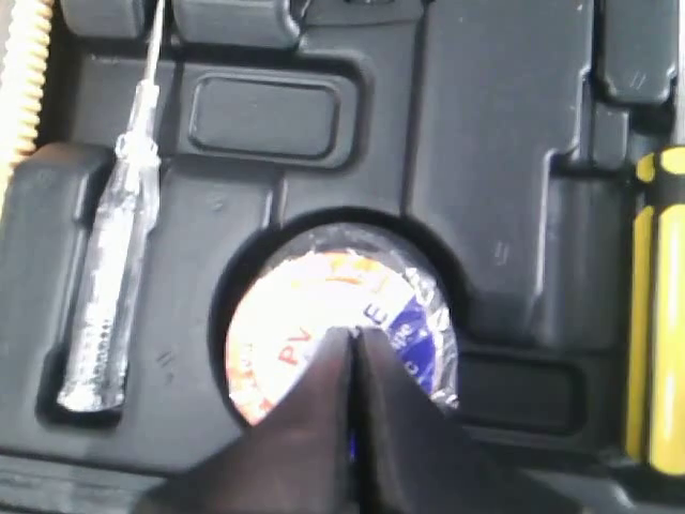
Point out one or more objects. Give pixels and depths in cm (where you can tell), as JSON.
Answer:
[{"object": "black toolbox", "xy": [482, 160], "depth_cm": 13.7}, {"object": "tape roll", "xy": [300, 311]}, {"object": "clear-handled screwdriver", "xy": [106, 290]}]

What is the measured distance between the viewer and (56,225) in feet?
0.444

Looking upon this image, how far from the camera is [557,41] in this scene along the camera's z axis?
0.142m

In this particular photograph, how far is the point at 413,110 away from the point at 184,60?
67mm

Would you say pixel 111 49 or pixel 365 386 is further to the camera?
pixel 111 49

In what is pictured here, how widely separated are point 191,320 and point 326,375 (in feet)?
0.187

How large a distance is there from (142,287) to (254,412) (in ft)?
0.148

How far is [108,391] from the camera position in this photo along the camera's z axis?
0.430ft

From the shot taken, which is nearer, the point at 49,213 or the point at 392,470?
the point at 392,470

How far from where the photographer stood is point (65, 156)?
14.1cm

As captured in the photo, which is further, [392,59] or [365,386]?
[392,59]

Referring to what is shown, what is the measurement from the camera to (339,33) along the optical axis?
14.8 centimetres

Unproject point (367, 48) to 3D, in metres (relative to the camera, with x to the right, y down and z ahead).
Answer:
(0.007, -0.051, 0.147)

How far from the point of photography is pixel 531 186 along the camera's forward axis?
0.443 feet

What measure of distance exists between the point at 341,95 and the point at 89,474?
4.57 inches

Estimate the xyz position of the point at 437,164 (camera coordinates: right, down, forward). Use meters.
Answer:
(0.025, -0.018, 0.137)

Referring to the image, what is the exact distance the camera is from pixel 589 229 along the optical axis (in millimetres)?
142

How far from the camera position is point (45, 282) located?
13.3 centimetres
